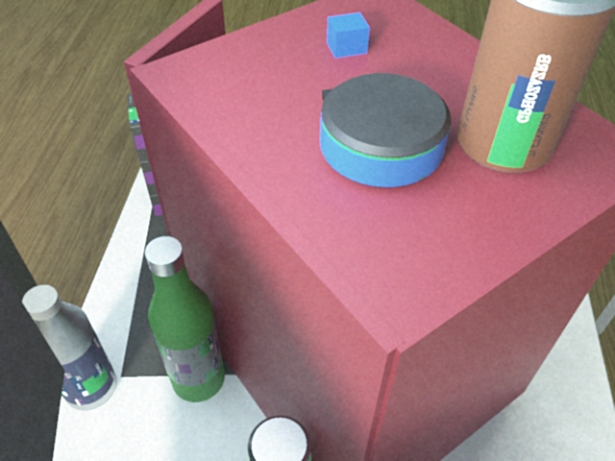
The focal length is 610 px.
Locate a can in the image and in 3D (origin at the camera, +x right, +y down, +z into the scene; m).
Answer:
[383,130], at (0.048, -0.063, 0.380)

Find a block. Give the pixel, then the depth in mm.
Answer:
(347,35), 477 mm

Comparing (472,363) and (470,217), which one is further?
(472,363)

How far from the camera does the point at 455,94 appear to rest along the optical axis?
1.514ft

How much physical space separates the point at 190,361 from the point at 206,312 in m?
0.061

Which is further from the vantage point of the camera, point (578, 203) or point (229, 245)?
point (229, 245)

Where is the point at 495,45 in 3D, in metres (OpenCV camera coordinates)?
(0.108, -0.107, 0.350)

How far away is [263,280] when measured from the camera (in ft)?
1.438

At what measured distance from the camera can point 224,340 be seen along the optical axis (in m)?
0.653

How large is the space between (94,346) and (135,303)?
0.483 ft

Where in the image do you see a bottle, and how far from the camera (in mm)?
[73, 349], 571 mm

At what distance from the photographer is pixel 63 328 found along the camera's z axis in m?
0.561

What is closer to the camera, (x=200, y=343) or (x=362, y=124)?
(x=362, y=124)

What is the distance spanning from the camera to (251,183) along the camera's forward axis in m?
0.396

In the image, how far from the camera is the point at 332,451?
0.494 meters

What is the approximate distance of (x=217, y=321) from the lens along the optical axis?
25.05 inches

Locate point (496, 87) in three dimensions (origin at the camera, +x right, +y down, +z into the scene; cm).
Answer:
(11.3, -8.5, 36.3)

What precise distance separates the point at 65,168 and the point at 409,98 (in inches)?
75.51

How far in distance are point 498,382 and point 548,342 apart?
2.64 inches

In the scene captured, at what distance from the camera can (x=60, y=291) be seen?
5.770ft
